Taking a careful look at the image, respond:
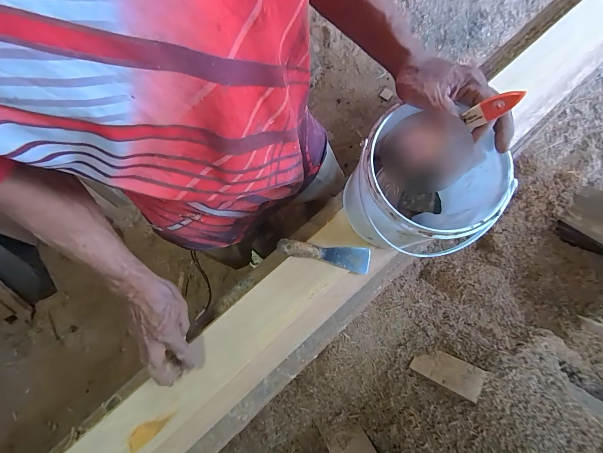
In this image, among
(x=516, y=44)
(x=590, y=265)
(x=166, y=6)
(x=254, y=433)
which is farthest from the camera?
(x=590, y=265)

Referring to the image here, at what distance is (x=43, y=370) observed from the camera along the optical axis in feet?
4.025

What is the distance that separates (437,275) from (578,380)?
45.8 centimetres

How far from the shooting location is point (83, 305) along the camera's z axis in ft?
4.204

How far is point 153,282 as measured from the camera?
0.425 metres

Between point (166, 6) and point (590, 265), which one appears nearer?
point (166, 6)

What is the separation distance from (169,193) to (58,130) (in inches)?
4.19

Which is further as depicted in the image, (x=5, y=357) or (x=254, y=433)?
(x=5, y=357)

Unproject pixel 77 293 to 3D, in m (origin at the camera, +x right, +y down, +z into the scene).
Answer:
(-0.996, 0.298, 1.276)

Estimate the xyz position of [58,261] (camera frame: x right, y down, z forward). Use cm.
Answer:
(-109.1, 15.6, 129.1)

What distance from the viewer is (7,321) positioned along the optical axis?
47.10 inches

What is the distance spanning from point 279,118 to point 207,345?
39.6cm

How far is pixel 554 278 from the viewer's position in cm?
104.1

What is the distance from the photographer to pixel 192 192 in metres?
0.305

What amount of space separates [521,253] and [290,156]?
1.164m

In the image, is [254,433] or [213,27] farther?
[254,433]

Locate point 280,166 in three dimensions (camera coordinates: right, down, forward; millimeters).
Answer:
(-26, -75, 362)

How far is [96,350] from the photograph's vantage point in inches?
49.30

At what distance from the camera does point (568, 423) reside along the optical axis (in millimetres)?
635

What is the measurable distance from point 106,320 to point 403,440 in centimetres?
126.8

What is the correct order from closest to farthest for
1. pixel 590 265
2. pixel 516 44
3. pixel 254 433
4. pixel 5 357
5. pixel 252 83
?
pixel 252 83 < pixel 516 44 < pixel 254 433 < pixel 590 265 < pixel 5 357

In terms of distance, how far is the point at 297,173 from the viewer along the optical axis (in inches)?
16.14

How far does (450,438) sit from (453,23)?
6.062 ft
